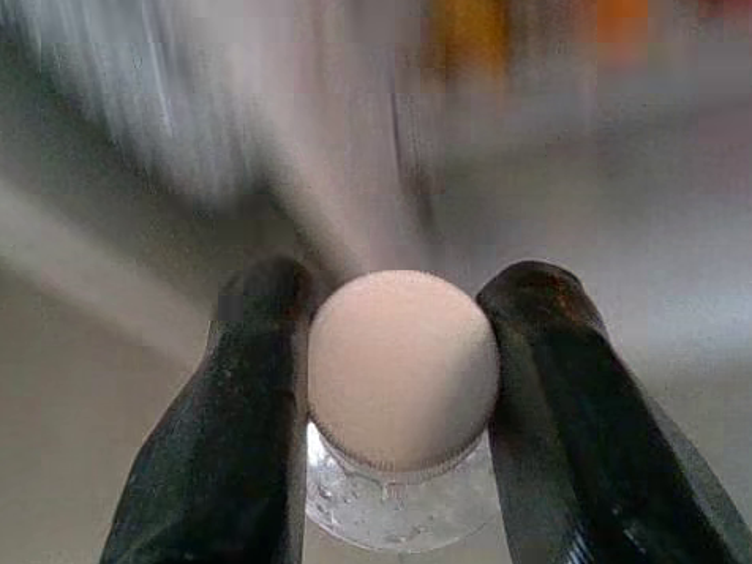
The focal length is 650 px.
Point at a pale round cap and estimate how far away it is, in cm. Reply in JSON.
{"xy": [402, 345], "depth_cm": 8.8}
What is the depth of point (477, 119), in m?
0.439
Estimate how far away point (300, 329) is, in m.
0.084
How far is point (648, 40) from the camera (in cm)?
39.7
